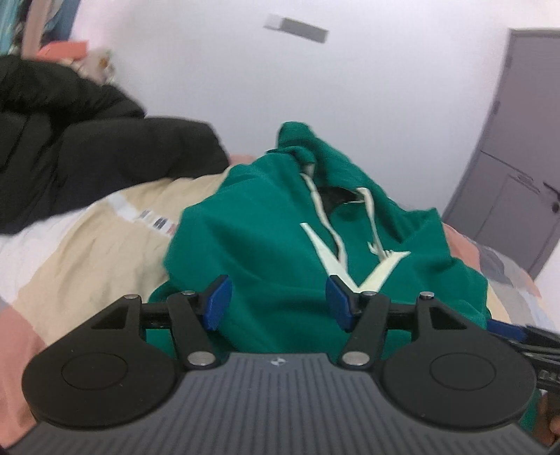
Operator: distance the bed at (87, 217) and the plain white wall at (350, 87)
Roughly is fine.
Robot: about 1.5 meters
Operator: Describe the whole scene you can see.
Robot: A crumpled teal garment with cream-coloured strips lies on a pale, peach and beige patterned surface that looks like a bed. Dark fabric is bunched up on the left, and a plain white wall stands behind. Your black gripper reaches in from the bottom, close to the garment.
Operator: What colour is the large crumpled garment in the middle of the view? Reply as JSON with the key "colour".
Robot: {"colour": "teal"}
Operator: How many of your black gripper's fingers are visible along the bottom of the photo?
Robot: Two fingers
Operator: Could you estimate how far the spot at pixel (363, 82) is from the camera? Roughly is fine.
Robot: about 1.3 meters
